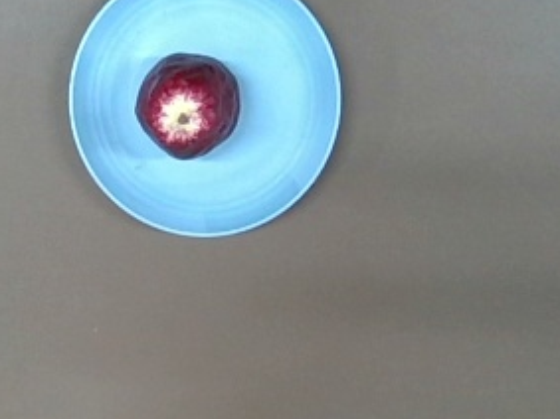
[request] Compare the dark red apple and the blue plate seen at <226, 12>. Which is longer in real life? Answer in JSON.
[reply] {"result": "blue plate"}
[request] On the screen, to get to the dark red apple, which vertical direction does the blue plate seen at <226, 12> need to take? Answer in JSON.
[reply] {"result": "down"}
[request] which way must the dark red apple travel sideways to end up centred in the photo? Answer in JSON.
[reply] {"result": "right"}
